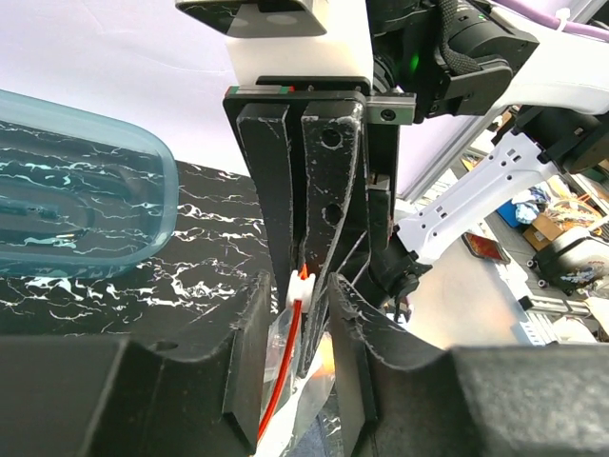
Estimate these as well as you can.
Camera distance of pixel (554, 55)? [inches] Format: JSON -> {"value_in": 10.9}
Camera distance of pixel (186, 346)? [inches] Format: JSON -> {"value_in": 2.9}
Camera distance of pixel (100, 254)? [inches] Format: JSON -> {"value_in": 18.3}
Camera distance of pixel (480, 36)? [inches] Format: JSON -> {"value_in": 8.6}
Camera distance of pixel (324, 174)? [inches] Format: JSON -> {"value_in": 6.0}
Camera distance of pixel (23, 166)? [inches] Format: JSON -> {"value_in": 19.5}
